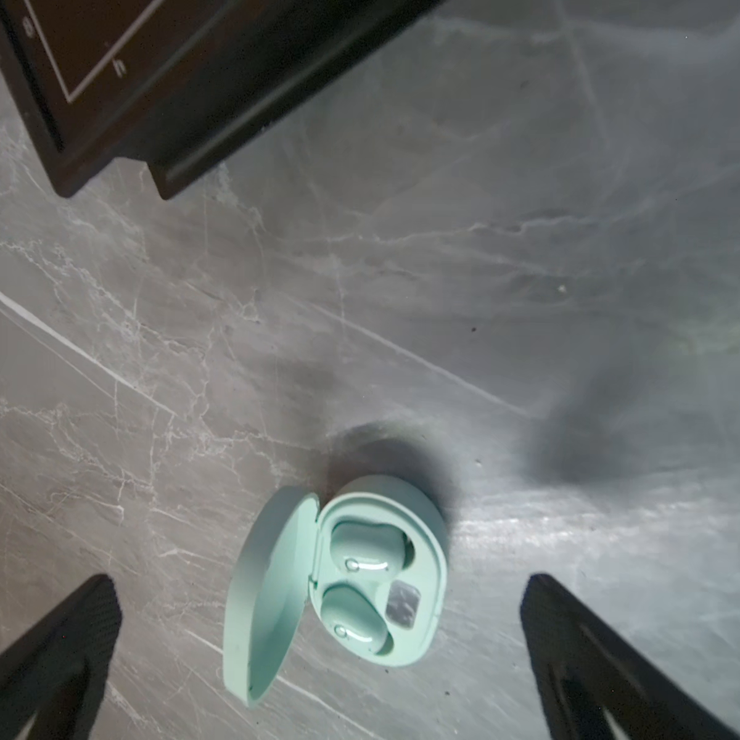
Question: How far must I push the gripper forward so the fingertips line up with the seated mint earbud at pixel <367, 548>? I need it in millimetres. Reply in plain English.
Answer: Still 17 millimeters.

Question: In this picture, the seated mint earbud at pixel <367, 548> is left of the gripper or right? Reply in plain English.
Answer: Right, no doubt.

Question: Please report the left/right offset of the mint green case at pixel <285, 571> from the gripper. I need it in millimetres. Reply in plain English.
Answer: It's 8 millimeters to the left.

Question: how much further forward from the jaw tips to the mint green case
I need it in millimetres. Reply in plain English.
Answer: Still 14 millimeters.

